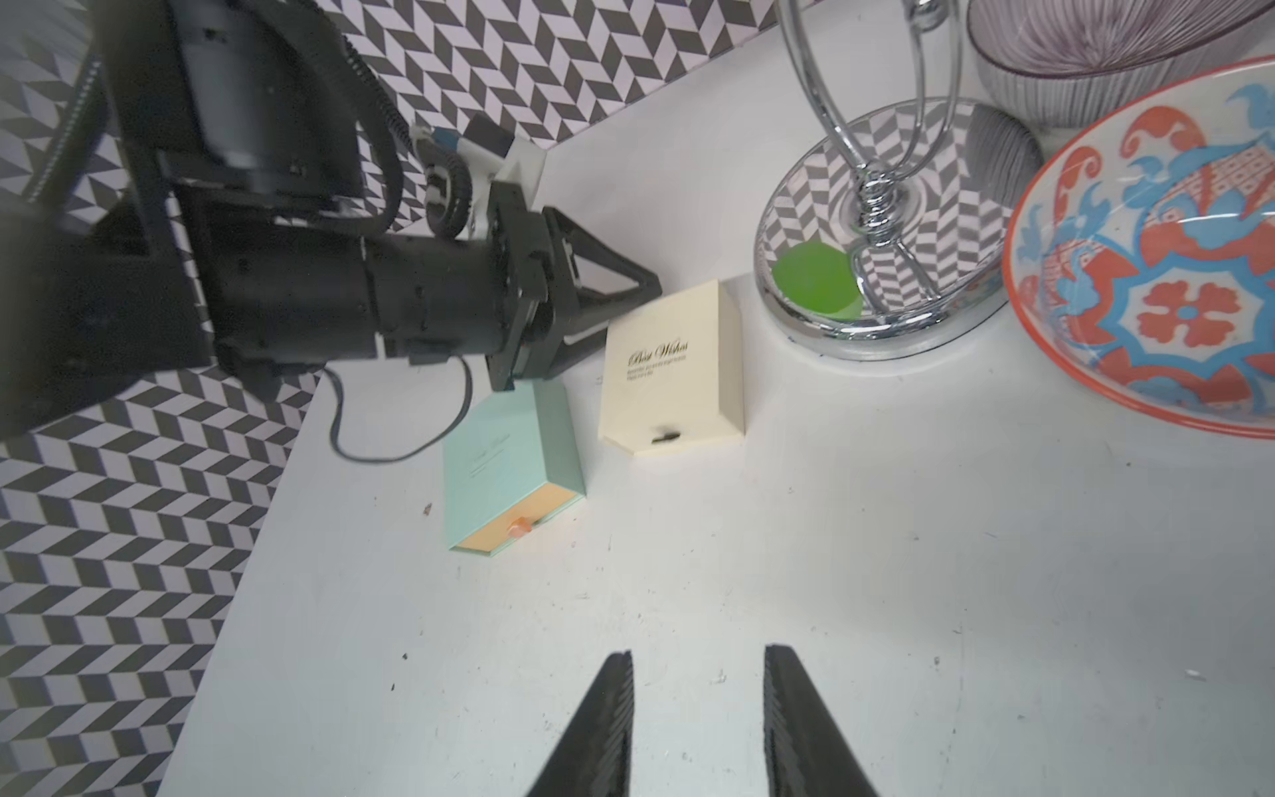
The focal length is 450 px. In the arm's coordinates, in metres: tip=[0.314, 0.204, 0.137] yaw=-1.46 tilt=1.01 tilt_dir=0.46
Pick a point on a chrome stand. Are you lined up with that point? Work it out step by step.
Chrome stand: at (925, 296)
Going straight down, the gripper lands at: (798, 652)
Error right in the image: about 0.080 m
Error up in the image: about 0.136 m
Image right, in the arm's axes = (cos(yaw), sin(yaw)) = (cos(-1.46), sin(-1.46)) = (0.111, -0.994)
Image up, in the arm's axes = (-sin(yaw), cos(yaw)) = (0.994, 0.111)
Move = error right * image right + error up * image up = 0.080 * (0.111, -0.994) + 0.136 * (0.994, 0.111) = (0.144, -0.064) m
New position = tip + move = (0.314, 0.204) + (0.144, -0.064) = (0.458, 0.140) m
Length of the move = sqrt(0.144^2 + (-0.064)^2) = 0.158 m
Lined up (within 0.02 m)? 0.158 >= 0.02, so no
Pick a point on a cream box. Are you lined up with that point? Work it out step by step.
Cream box: at (673, 372)
Going straight down, the gripper lands at: (798, 652)
Error right in the image: about -0.048 m
Error up in the image: about 0.132 m
Image right, in the arm's axes = (cos(yaw), sin(yaw)) = (cos(-1.46), sin(-1.46)) = (0.111, -0.994)
Image up, in the arm's axes = (-sin(yaw), cos(yaw)) = (0.994, 0.111)
Move = error right * image right + error up * image up = -0.048 * (0.111, -0.994) + 0.132 * (0.994, 0.111) = (0.126, 0.062) m
New position = tip + move = (0.314, 0.204) + (0.126, 0.062) = (0.440, 0.266) m
Length of the move = sqrt(0.126^2 + 0.062^2) = 0.140 m
Lined up (within 0.02 m)? 0.140 >= 0.02, so no
